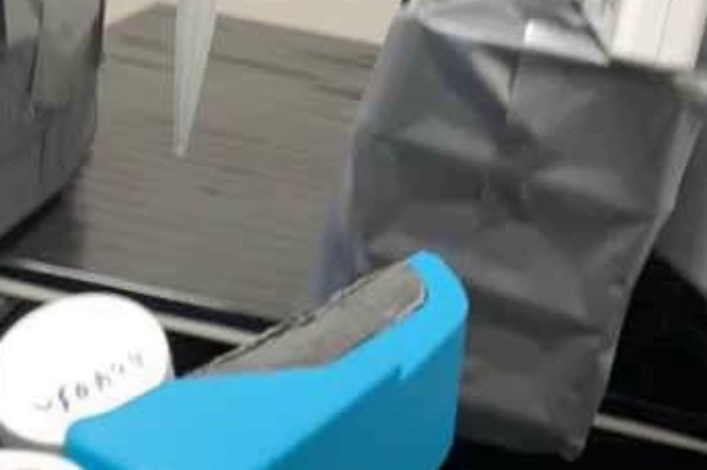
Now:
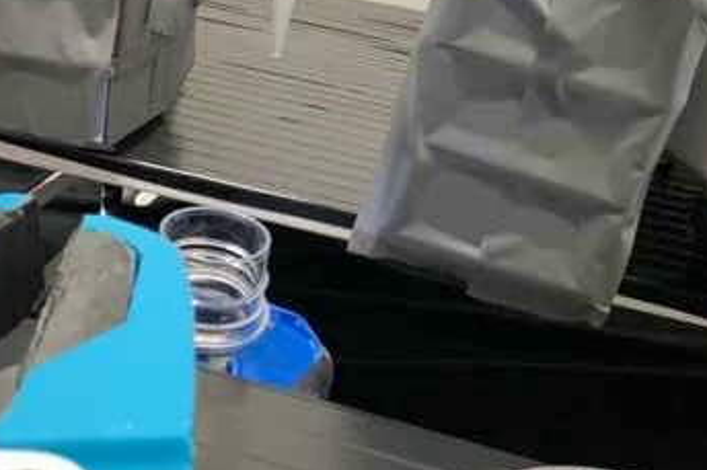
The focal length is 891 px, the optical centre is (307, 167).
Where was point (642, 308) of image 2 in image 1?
[621, 430]
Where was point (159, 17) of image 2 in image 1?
[46, 87]
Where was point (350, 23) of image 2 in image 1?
[281, 59]
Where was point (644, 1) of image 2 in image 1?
[622, 89]
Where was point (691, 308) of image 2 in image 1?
[674, 427]
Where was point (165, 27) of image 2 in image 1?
[55, 98]
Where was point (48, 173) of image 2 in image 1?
out of view
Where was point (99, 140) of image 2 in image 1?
out of view
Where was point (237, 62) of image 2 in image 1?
[153, 115]
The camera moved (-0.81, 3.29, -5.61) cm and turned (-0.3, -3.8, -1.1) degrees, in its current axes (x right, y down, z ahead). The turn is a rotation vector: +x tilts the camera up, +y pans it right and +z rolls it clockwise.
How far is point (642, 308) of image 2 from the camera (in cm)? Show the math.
Match in image 1: (621, 430)
Lens distortion: small
Corrected for the turn = (621, 430) rotated by (0.3, 3.8, 1.1) degrees = (683, 438)
Disparity in y = 438 - 308 = 130 px
Pixels from centre = 438 - 167 = 271 px
Depth = (focal length * move down - pixels from centre * move ahead) / disparity = (891 * 3.29 - 271 * (-5.61)) / 130 = (2931.39 - (-1520.31)) / 130 = 4451.7 / 130 = 34.2 cm
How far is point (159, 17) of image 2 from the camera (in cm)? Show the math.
Match in image 1: (46, 87)
Lens distortion: small
Corrected for the turn = (46, 87) rotated by (0.3, 3.8, 1.1) degrees = (111, 79)
Disparity in y = 79 - 17 = 62 px
Pixels from centre = 79 - 167 = -88 px
Depth = (focal length * move down - pixels from centre * move ahead) / disparity = (891 * 3.29 - (-88) * (-5.61)) / 62 = (2931.39 - 493.68) / 62 = 2437.71 / 62 = 39.3 cm
